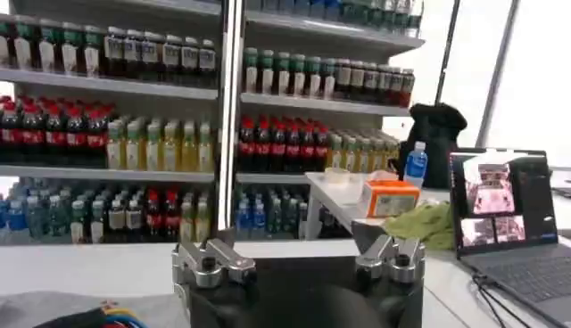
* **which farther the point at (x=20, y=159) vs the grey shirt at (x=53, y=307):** point at (x=20, y=159)
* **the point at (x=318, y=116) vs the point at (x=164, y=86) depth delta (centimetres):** 54
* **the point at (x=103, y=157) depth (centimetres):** 121
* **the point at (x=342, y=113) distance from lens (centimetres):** 173
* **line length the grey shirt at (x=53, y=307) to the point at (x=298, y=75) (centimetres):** 117
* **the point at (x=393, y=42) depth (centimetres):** 144
